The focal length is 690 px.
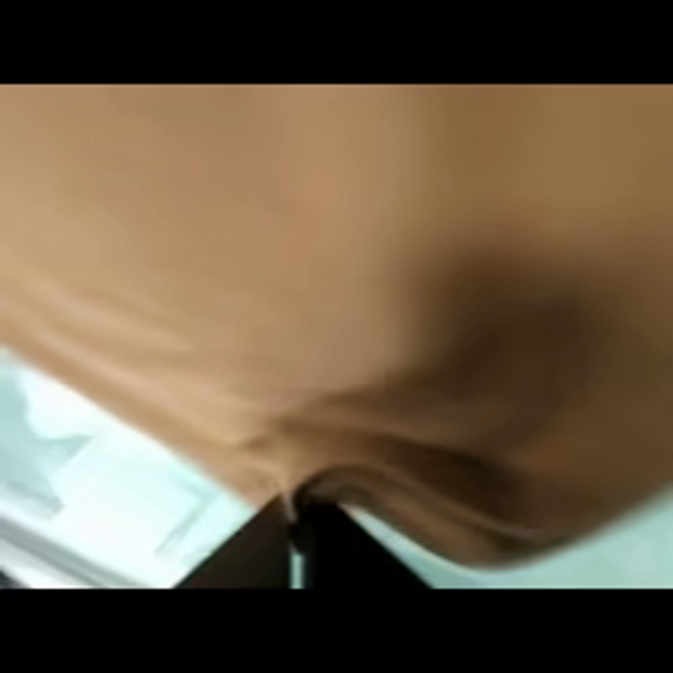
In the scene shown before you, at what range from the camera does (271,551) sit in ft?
0.494

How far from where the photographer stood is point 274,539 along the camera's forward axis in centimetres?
15.7
